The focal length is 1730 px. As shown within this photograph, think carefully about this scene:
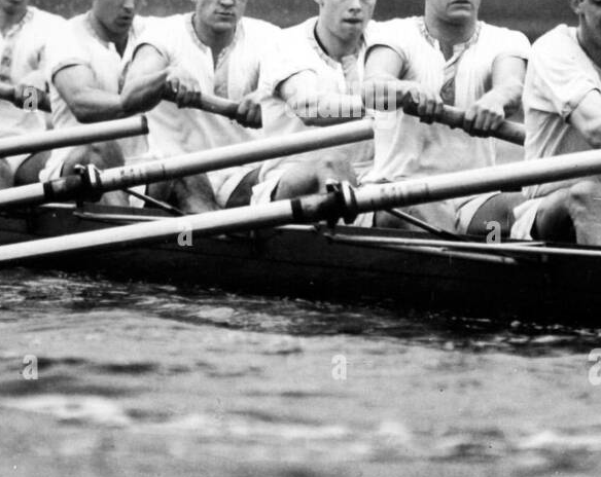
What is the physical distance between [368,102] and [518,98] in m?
0.43

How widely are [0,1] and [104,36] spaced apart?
1.23ft

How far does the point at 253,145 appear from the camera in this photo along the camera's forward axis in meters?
5.04

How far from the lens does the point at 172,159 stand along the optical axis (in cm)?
507

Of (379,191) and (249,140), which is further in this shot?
(249,140)

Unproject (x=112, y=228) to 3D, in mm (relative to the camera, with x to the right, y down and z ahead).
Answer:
(-525, -28, 4862)

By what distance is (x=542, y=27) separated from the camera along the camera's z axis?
4879 millimetres

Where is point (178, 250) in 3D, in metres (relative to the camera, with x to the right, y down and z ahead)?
(-0.36, 0.03, 5.18)

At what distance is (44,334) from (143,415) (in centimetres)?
74

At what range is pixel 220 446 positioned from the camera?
4146mm

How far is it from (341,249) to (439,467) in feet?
3.21

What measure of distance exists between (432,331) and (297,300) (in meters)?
0.49

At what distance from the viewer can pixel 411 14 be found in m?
5.03

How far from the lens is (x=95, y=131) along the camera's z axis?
549cm

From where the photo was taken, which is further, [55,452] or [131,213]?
[131,213]

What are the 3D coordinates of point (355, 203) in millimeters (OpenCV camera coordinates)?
(144, -93, 4526)

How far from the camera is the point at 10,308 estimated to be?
17.2 ft

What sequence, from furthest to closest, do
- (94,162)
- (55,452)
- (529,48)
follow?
(94,162) > (529,48) > (55,452)

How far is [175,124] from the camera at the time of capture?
5.80m

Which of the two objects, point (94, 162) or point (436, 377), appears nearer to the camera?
point (436, 377)

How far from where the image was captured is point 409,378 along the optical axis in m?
4.43

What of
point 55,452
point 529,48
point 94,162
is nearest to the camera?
point 55,452

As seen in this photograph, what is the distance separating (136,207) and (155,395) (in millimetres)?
1195
